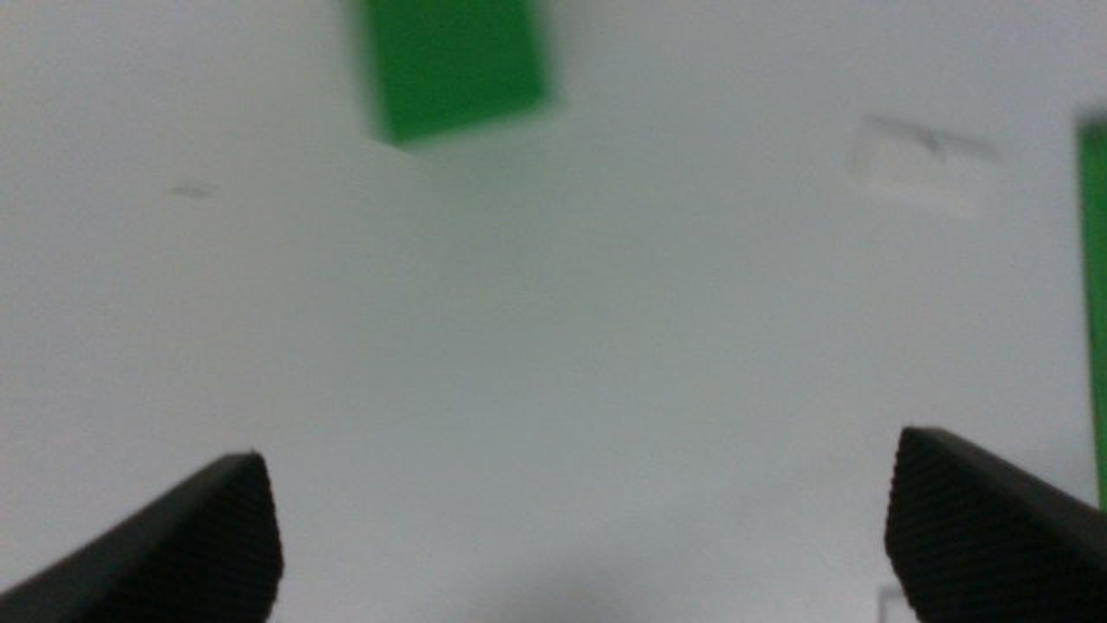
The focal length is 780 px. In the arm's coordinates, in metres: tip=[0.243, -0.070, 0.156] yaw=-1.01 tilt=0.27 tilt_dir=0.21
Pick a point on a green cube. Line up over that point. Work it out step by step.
Green cube: pixel (454, 66)
Going straight down, the gripper lands at: (528, 360)
Gap right in the picture: about -0.024 m
Gap up in the picture: about 0.090 m
Picture right, in the arm's axes = (cos(yaw), sin(yaw)) = (cos(-1.01), sin(-1.01)) = (0.532, -0.847)
Picture up, in the arm's axes = (-sin(yaw), cos(yaw)) = (0.847, 0.532)
Move = gap right * picture right + gap up * picture up = -0.024 * (0.532, -0.847) + 0.090 * (0.847, 0.532) = (0.063, 0.068) m
New position = tip + move = (0.243, -0.070) + (0.063, 0.068) = (0.306, -0.002) m
Length of the move = sqrt(0.063^2 + 0.068^2) = 0.093 m
Lined up before moving (within 0.02 m)? 0.093 >= 0.02, so no
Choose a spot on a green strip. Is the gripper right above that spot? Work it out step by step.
Green strip: pixel (1095, 295)
Going straight down, the gripper lands at: (528, 360)
Gap right in the picture: about 0.209 m
Gap up in the picture: about 0.022 m
Picture right, in the arm's axes = (cos(yaw), sin(yaw)) = (cos(-1.01), sin(-1.01)) = (0.532, -0.847)
Picture up, in the arm's axes = (-sin(yaw), cos(yaw)) = (0.847, 0.532)
Move = gap right * picture right + gap up * picture up = 0.209 * (0.532, -0.847) + 0.022 * (0.847, 0.532) = (0.130, -0.165) m
New position = tip + move = (0.243, -0.070) + (0.130, -0.165) = (0.373, -0.235) m
Length of the move = sqrt(0.130^2 + (-0.165)^2) = 0.210 m
Lined up (within 0.02 m)? 0.210 >= 0.02, so no
